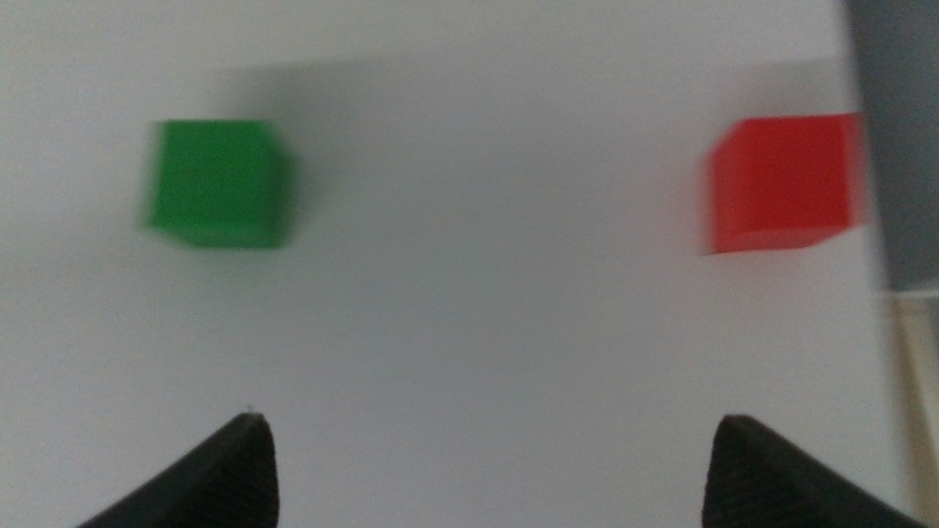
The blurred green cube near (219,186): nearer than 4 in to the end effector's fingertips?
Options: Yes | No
No
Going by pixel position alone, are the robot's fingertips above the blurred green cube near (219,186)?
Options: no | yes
no
